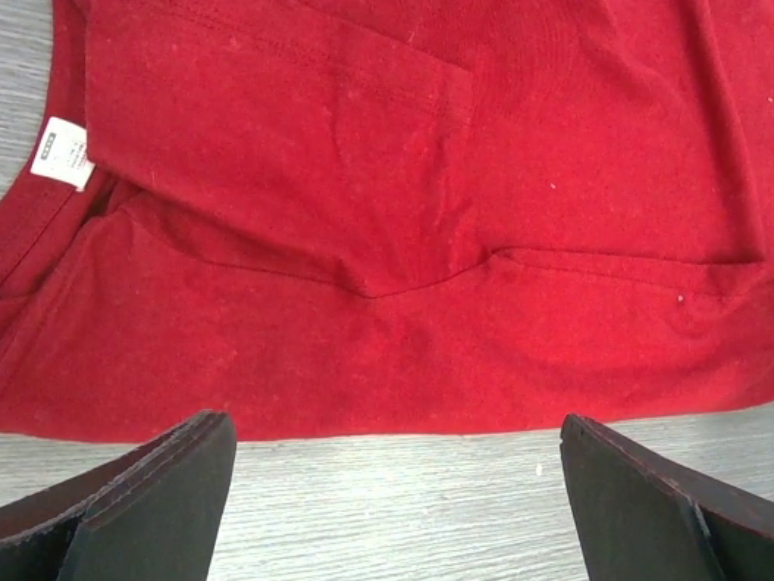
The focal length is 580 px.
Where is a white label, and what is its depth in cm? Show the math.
Location: (60, 161)
Opposite edges: (57, 179), (77, 125)
Span in pixels = √((77 - 57)² + (179 - 125)²) = 58 px
True span ≈ 2.4 cm
Distance = focal length · true span / span in pixels = 580 · 2.4 / 58 = 24.0 cm
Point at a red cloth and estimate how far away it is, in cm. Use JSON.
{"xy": [360, 216], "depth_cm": 29.4}
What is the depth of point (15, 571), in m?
0.065
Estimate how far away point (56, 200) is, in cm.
23.4
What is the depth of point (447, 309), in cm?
31.8
